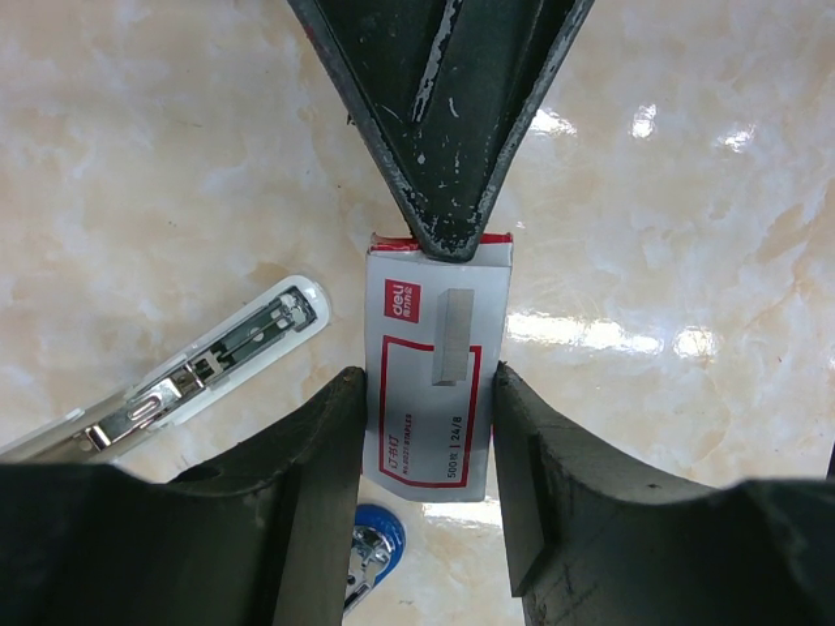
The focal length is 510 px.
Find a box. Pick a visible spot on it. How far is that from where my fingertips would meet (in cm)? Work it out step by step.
Where the fingertips would meet: pixel (427, 379), depth ≈ 14.9 cm
Box: pixel (433, 313), depth ≈ 12.6 cm
Forward = object depth − fingertip depth = 12.6 − 14.9 = -2.3 cm
Right of the fingertips ≈ 0.1 cm
Down from the fingertips ≈ -1.9 cm
Distance = √(forward² + right² + down²) = √((-2.3)² + 0.1² + (-1.9)²) = 3.0 cm
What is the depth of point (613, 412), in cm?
24.5
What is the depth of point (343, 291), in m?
0.25
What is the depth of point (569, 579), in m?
0.07
